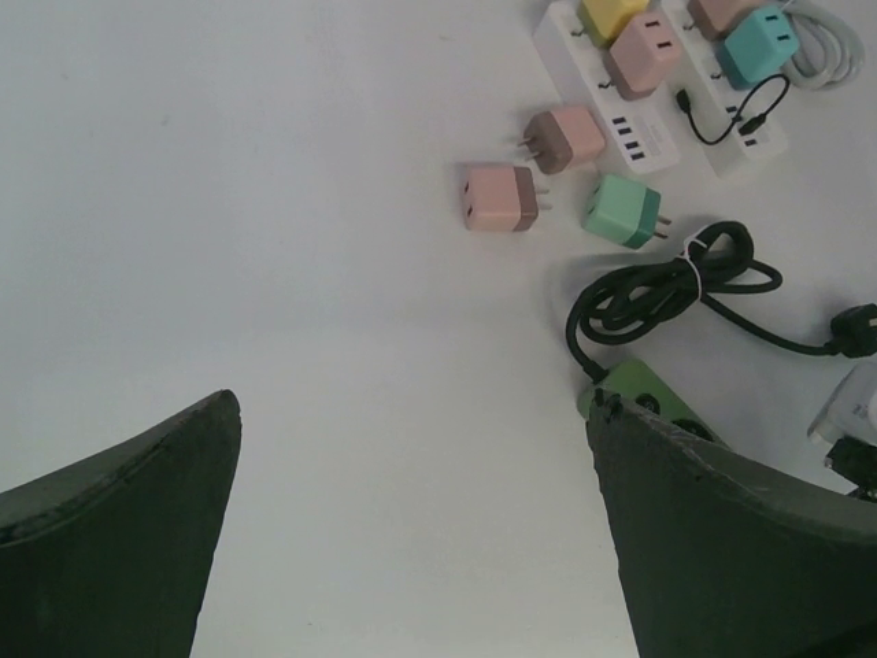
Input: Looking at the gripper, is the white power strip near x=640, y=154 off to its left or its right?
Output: right
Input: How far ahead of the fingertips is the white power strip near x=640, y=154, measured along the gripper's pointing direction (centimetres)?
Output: 29.1
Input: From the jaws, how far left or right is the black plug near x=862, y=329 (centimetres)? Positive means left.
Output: -33.1
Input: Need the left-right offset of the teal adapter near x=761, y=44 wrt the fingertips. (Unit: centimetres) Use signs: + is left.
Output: -25.8
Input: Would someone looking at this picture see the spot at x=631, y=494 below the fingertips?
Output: yes
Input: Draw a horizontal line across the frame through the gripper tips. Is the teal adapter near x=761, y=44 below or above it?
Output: above
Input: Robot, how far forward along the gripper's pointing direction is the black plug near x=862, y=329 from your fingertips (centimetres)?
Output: 19.4
